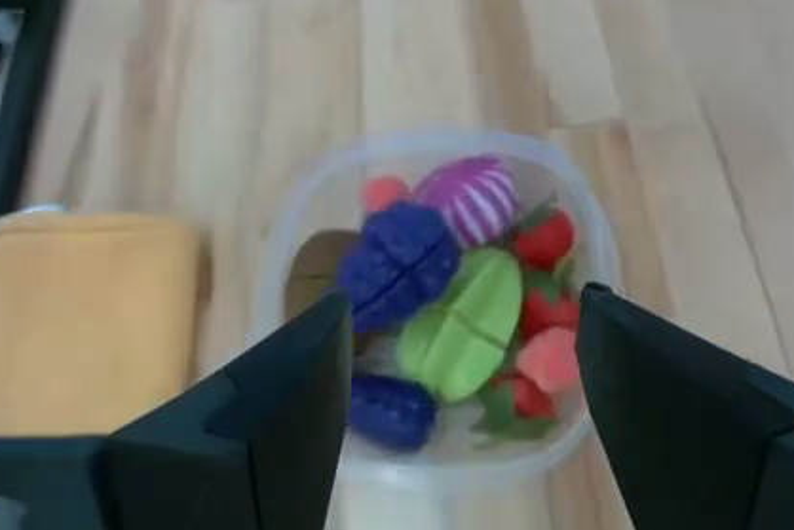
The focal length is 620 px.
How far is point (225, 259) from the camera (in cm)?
37.2
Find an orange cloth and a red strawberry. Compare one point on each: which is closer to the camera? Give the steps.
Orange cloth: at (78, 287), depth ≈ 34.7 cm
Red strawberry: at (542, 242), depth ≈ 30.4 cm
Compare the depths: 30.4 < 34.7
Closer: red strawberry
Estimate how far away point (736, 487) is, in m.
0.062
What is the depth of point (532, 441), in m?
0.266
